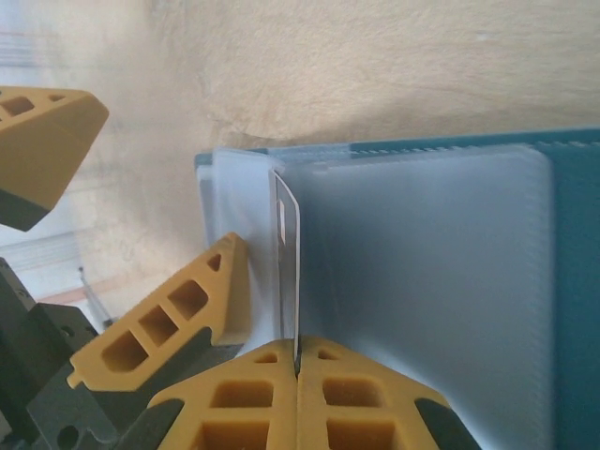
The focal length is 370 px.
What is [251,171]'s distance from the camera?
5.41 inches

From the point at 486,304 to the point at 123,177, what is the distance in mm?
288

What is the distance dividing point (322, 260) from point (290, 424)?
63mm

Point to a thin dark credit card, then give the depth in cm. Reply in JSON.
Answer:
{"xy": [289, 253], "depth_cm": 12.8}

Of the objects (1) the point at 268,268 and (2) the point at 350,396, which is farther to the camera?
(1) the point at 268,268

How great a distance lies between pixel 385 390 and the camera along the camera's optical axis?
67mm

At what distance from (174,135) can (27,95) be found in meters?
0.06

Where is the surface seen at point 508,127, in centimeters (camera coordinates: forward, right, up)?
(7.0, 4.0, 1.8)

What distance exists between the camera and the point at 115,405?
9.8 centimetres

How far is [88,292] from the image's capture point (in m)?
0.66

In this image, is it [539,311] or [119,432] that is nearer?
[539,311]

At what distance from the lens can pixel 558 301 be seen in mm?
67

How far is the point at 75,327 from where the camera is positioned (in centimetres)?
15.6

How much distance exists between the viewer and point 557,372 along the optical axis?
0.07 metres

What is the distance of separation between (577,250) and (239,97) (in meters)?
0.12

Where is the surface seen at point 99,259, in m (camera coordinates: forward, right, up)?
(0.479, -0.258, -0.048)

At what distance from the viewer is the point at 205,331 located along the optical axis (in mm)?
110
